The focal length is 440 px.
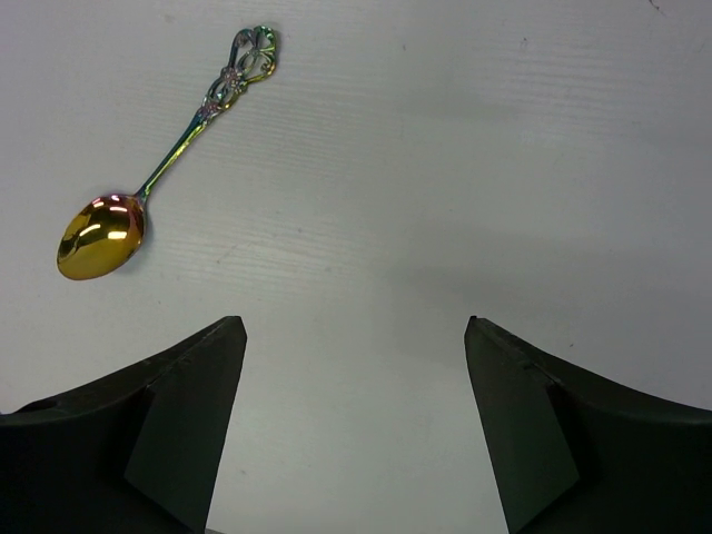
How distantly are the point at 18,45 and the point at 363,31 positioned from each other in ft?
0.677

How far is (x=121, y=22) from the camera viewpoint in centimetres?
23.7

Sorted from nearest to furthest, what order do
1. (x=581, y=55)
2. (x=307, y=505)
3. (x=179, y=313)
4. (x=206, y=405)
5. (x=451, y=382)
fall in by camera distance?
1. (x=206, y=405)
2. (x=581, y=55)
3. (x=451, y=382)
4. (x=179, y=313)
5. (x=307, y=505)

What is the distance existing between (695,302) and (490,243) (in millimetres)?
114

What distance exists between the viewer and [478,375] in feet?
0.435

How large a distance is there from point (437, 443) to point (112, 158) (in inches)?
11.43

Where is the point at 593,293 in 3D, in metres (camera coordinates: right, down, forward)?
(0.135, 0.016, 0.244)

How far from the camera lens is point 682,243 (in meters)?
0.223

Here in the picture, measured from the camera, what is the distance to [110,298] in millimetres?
322

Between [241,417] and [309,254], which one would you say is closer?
[309,254]

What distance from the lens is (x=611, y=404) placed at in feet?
0.238

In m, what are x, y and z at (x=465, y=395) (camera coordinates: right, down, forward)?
(0.075, 0.087, 0.291)

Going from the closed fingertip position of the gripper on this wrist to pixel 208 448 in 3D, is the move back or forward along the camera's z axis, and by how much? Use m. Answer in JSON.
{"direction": "back", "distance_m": 0.034}

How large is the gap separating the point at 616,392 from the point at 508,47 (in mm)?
178

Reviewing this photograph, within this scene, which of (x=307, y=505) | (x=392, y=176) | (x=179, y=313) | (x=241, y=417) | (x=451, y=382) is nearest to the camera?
(x=392, y=176)

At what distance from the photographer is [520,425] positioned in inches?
3.86

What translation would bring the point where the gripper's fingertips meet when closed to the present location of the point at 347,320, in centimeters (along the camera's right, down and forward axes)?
(-0.3, 1.6, 13.7)

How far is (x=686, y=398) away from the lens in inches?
10.17

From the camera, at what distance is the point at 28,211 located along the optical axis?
0.305m

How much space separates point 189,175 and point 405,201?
0.434 ft

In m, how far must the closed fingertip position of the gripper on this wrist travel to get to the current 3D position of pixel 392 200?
0.115

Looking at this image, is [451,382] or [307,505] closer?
[451,382]

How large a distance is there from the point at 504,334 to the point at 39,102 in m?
0.302

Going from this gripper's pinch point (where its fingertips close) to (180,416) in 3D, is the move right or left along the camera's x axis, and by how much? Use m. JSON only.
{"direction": "left", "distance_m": 0.038}

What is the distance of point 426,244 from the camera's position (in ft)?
0.830

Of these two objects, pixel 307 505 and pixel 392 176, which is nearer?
pixel 392 176

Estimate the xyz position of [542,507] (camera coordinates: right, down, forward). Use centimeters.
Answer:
(3.8, 4.9, 8.7)
